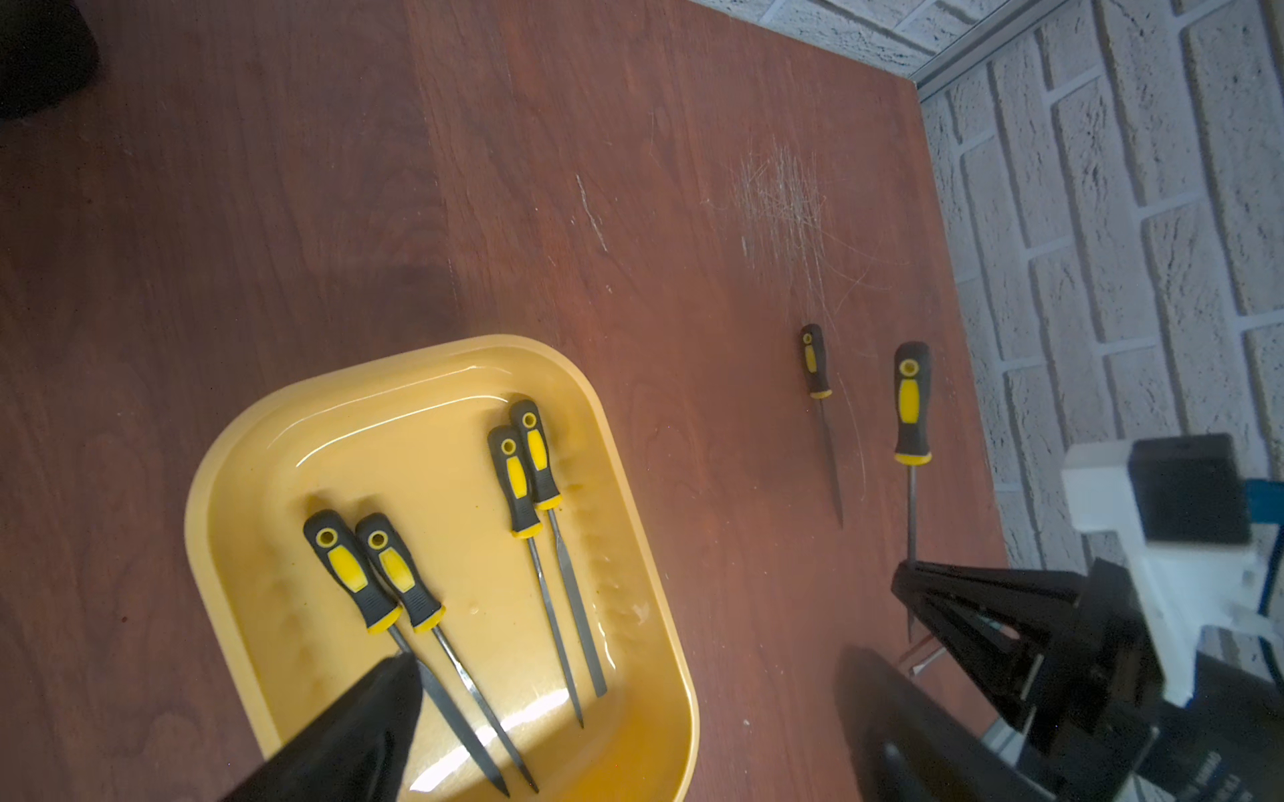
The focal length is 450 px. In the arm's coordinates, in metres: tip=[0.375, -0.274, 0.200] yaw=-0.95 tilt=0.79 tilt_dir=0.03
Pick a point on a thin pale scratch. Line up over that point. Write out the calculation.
Thin pale scratch: pixel (577, 174)
Spot straight below the gripper: (474, 555)
Offset right in the image ≈ 0.058 m
Offset up in the image ≈ 0.240 m
Image right, in the arm's axes = (cos(yaw), sin(yaw)) = (cos(-0.95), sin(-0.95)) = (0.582, -0.813)
Image up, in the arm's axes = (-sin(yaw), cos(yaw)) = (0.813, 0.582)
Move = offset right × image right + offset up × image up = 0.058 × (0.582, -0.813) + 0.240 × (0.813, 0.582) = (0.229, 0.093) m
New position = tip + move = (0.375, -0.274) + (0.229, 0.093) = (0.604, -0.181) m
Distance to move = √(0.229² + 0.093²) = 0.247 m
Lined up already (within 0.02 m)? 0.247 ≥ 0.02, so no
